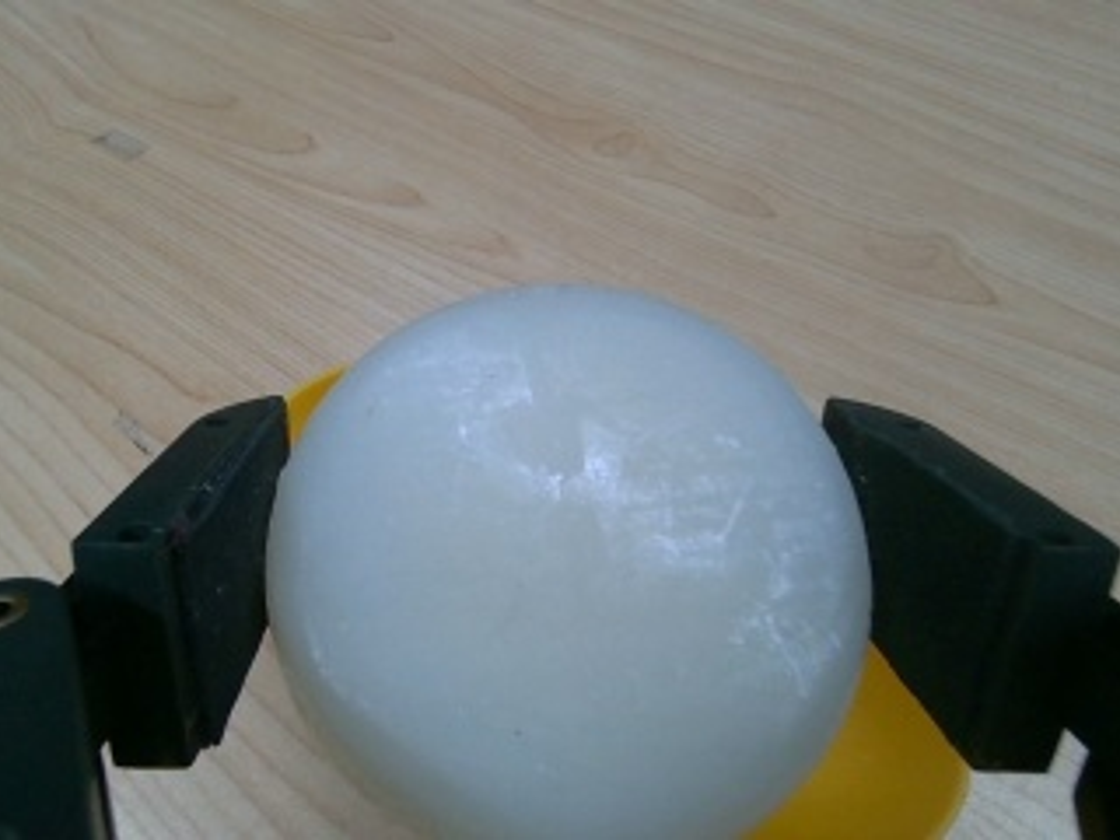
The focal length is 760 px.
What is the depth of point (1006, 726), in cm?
7.1
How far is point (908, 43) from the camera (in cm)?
27.7
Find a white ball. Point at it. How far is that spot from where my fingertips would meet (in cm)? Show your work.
Where the fingertips would meet: at (548, 464), depth ≈ 11.2 cm
White ball: at (568, 579), depth ≈ 7.3 cm
Ahead = object depth - fingertip depth = 7.3 - 11.2 = -3.9 cm
Right of the fingertips ≈ -0.1 cm
Down from the fingertips ≈ 0.9 cm
Total distance = √(ahead² + right² + down²) = √((-3.9)² + (-0.1)² + 0.9²) = 4.0 cm
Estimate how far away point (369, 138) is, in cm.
26.7
